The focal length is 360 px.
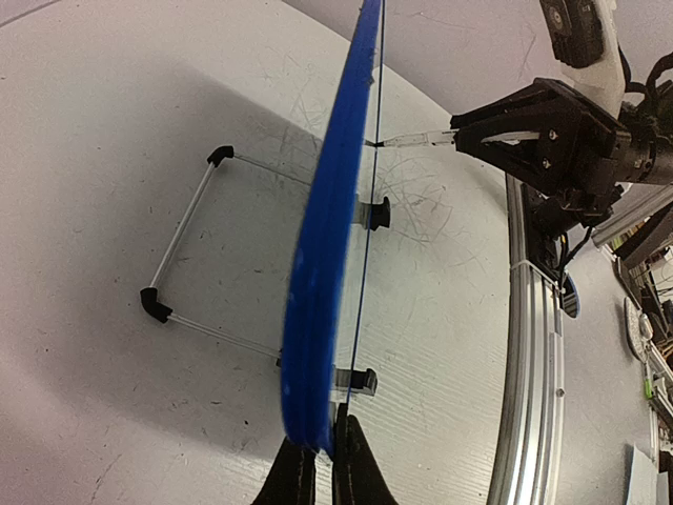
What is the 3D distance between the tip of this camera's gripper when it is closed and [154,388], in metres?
0.150

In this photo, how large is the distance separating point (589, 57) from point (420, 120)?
0.373m

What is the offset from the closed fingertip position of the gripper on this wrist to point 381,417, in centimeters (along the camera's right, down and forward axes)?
(4.1, 8.0, 15.9)

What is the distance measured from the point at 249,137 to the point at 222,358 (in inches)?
8.26

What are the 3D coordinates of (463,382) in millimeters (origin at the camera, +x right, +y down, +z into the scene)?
(129, 129, 307)

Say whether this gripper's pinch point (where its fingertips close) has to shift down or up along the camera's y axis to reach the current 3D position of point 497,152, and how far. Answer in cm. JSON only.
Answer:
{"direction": "up", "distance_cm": 11.4}

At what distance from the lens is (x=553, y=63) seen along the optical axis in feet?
1.565

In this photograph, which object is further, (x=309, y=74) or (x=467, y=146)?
(x=309, y=74)

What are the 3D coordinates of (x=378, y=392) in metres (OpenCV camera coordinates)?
(0.039, 0.114, 0.262)

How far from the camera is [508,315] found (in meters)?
0.388

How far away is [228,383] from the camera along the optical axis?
215mm

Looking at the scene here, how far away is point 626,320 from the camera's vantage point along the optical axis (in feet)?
1.905

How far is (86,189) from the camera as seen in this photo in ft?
0.749

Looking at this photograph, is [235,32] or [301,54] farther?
[301,54]

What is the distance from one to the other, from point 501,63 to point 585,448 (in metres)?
0.617

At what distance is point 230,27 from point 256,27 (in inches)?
1.71

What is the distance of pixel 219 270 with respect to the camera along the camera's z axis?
0.827ft

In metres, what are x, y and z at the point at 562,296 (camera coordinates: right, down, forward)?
(0.353, 0.075, 0.457)

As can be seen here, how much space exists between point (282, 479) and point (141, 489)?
0.166 meters

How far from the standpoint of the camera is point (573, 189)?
190 mm

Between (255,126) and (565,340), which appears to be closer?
(255,126)

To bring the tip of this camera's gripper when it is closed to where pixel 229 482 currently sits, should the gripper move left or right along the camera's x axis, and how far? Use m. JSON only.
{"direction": "left", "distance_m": 0.061}

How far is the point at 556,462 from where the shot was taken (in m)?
0.294

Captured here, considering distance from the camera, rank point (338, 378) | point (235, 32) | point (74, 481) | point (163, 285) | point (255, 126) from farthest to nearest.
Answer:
point (235, 32) > point (255, 126) > point (338, 378) > point (163, 285) > point (74, 481)

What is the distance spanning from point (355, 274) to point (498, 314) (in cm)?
19.7

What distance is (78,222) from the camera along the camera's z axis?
21.4cm

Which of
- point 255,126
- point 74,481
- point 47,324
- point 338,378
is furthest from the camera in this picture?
point 255,126
